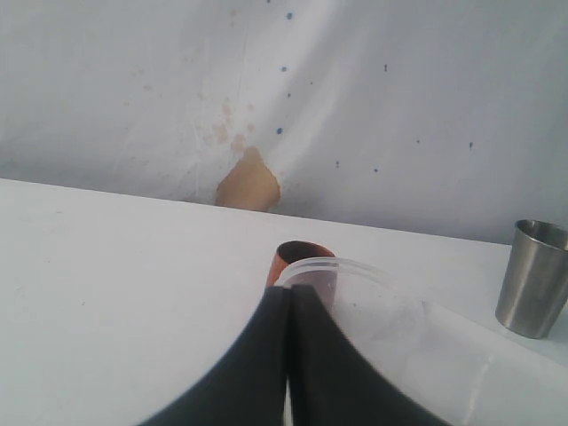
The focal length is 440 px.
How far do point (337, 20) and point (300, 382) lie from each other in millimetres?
645

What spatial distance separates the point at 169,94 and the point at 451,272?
0.502 metres

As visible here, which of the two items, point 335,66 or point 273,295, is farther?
point 335,66

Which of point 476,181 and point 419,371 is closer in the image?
point 419,371

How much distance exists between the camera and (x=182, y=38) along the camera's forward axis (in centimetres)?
66.0

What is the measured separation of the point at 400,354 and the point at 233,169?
410 millimetres

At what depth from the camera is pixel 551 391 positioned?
0.419 m

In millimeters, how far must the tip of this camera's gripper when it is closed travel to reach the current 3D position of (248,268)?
440

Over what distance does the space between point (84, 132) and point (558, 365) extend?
711 mm

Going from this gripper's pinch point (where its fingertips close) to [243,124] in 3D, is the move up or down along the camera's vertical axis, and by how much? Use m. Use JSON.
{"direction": "up", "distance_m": 0.144}

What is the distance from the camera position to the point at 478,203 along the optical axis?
769 millimetres

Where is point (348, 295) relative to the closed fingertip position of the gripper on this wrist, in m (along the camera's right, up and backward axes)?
(0.050, -0.048, -0.223)

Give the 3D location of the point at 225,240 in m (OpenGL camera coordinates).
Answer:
(-0.080, -0.066, -0.616)

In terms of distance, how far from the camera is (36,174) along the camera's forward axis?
0.733 meters

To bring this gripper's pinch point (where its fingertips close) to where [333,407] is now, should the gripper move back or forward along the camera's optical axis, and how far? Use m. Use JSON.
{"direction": "back", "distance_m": 0.056}

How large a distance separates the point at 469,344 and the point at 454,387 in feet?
0.259

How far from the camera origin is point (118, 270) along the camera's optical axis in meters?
0.504

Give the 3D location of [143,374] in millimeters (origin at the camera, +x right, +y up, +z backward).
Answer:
(-116, -150, -366)

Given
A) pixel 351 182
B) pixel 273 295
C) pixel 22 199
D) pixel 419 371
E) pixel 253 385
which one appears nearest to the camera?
pixel 253 385

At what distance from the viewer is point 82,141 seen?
0.715 meters

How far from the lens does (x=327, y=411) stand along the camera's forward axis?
6.3cm

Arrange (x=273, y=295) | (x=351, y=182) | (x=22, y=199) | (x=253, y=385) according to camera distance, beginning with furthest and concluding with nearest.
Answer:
(x=351, y=182), (x=22, y=199), (x=273, y=295), (x=253, y=385)

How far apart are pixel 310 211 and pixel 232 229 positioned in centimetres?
16.9

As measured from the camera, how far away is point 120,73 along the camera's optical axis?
67.6cm

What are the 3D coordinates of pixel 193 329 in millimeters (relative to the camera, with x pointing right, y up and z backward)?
(-87, -133, -427)

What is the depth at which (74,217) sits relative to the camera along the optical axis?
1.993ft

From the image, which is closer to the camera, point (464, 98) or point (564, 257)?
point (564, 257)
